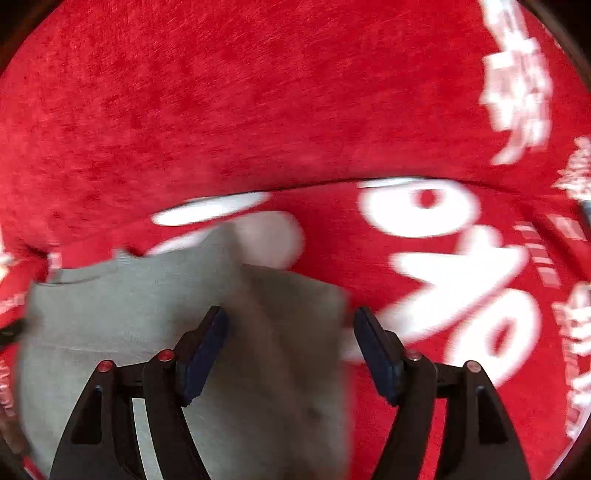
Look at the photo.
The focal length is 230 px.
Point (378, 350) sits 81 mm from the camera.
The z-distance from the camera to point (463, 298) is 133 mm.
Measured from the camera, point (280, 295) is 136 mm away.
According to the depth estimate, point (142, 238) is 183 mm from the camera.
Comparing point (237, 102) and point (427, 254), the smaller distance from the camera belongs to point (237, 102).
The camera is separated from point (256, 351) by 119 mm.
